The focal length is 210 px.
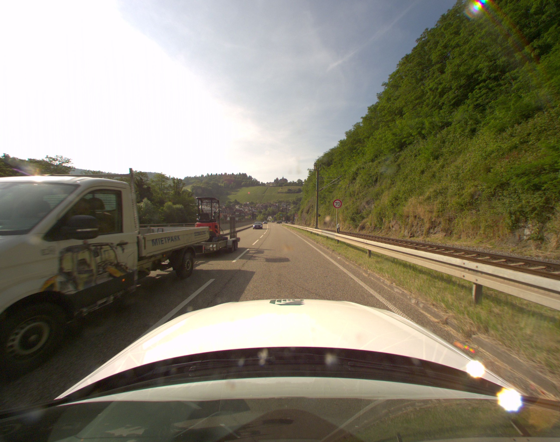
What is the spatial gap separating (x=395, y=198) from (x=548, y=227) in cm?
1350

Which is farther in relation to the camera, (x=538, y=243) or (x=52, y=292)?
(x=538, y=243)

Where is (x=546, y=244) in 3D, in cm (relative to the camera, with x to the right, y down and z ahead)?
(1175, 111, 939)

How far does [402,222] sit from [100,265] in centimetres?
2244

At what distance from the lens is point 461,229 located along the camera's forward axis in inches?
558

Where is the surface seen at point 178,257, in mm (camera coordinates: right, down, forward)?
(-3079, 1093, 6149)

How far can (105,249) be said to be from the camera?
3.19 meters

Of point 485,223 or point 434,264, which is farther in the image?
point 485,223

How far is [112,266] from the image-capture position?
127 inches

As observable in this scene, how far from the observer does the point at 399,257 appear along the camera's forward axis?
5196 millimetres

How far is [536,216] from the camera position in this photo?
32.9 ft

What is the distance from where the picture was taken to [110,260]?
324 centimetres

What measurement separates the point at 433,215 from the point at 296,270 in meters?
15.2

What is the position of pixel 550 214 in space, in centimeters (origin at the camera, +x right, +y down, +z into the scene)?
(1229, -25, 968)

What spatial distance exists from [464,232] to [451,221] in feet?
5.09

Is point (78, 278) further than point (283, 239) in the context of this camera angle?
No

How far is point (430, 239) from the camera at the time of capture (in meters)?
16.1

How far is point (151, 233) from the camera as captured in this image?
4.19 meters

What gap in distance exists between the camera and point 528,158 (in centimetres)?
1097

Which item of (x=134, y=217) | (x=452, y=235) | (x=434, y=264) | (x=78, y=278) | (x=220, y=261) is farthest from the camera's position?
(x=452, y=235)

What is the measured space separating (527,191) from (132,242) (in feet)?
54.8

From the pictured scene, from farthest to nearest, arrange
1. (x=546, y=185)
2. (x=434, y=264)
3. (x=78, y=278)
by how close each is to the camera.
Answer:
(x=546, y=185) → (x=434, y=264) → (x=78, y=278)

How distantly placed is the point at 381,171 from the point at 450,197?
17685 mm
